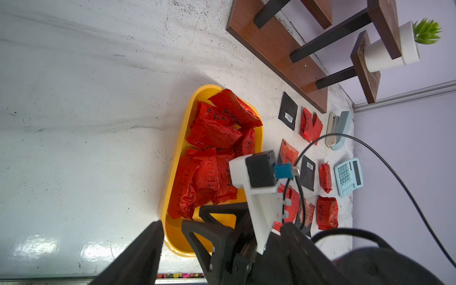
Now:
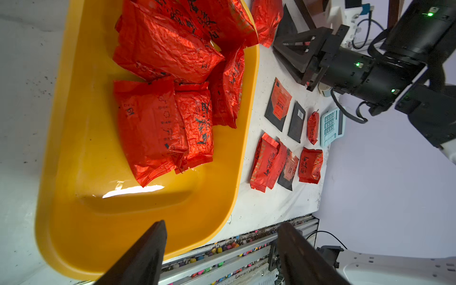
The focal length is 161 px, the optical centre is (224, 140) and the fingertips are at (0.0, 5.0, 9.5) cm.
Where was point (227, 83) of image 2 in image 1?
[245, 148]
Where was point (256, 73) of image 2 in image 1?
[262, 140]
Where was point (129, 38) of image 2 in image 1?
[195, 131]
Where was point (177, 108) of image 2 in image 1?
[217, 164]
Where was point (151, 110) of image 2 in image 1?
[203, 165]
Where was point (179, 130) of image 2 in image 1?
[216, 176]
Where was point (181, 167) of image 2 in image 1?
[215, 200]
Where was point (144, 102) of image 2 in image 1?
[200, 160]
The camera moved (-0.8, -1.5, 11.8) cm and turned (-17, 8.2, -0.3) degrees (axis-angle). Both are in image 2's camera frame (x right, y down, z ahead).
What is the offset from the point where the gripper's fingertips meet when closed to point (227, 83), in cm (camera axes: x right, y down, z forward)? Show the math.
In image 1: (245, 148)
Lens distortion: small, but non-square pixels can throw off triangulation
Depth by eye: about 18.6 cm
Right of the camera: about 0.4 cm
Down from the camera: about -6.2 cm
From the fingertips = (right, down, depth) - fingertips = (0.4, -6.2, 18.6) - (0.0, 5.0, 9.5) = (0.4, -11.2, 9.1) cm
If I closed now, would that point be between the fingertips? no
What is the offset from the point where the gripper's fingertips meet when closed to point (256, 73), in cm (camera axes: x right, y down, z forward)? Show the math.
In image 1: (262, 140)
Lens distortion: small, but non-square pixels can throw off triangulation
Depth by eye: about 19.5 cm
Right of the camera: about 3.9 cm
Down from the camera: about -7.6 cm
From the fingertips = (right, down, depth) - fingertips = (3.9, -7.6, 19.5) - (0.0, 5.0, 9.5) = (3.9, -12.6, 10.0) cm
If I closed now, would that point be between the fingertips? no
